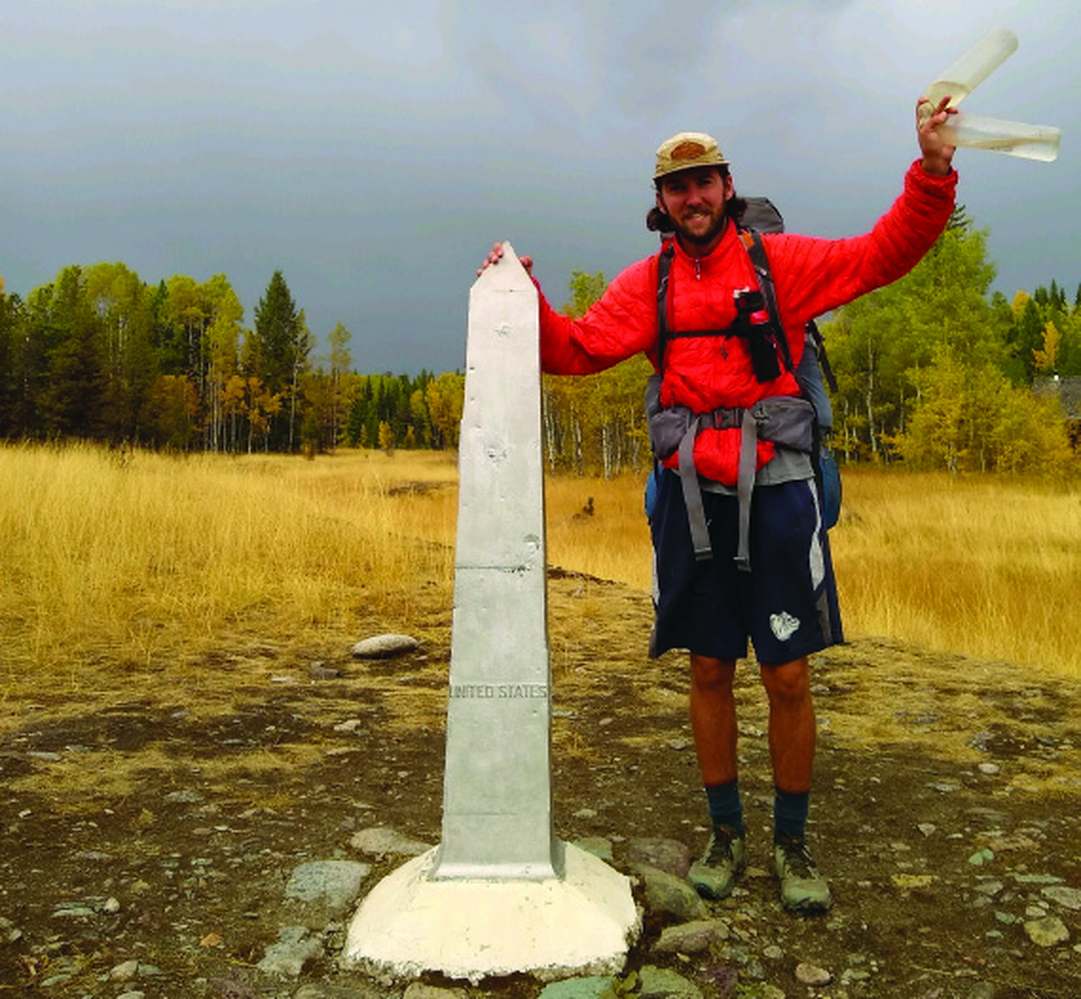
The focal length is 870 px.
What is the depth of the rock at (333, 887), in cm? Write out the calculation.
Edge pixels: (292, 873), (360, 888)
True span ≈ 23.6 cm
Span in pixels = √((360 − 292)² + (888 − 873)²) = 70 px
Depth = focal length × true span / span in pixels = 870 × 23.6 / 70 = 293.3 cm
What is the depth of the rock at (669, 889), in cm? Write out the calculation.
Edge pixels: (634, 864), (704, 914)
True span ≈ 27.9 cm
Span in pixels = √((704 − 634)² + (914 − 864)²) = 86 px
Depth = focal length × true span / span in pixels = 870 × 27.9 / 86 = 282.2 cm
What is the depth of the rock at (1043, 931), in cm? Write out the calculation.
Edge pixels: (1024, 930), (1068, 930)
True span ≈ 13.1 cm
Span in pixels = 1068 − 1024 = 44 px
Depth = focal length × true span / span in pixels = 870 × 13.1 / 44 = 259.0 cm
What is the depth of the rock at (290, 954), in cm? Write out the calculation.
Edge pixels: (304, 927), (267, 974)
True span ≈ 17.2 cm
Span in pixels = √((304 − 267)² + (974 − 927)²) = 60 px
Depth = focal length × true span / span in pixels = 870 × 17.2 / 60 = 249.4 cm
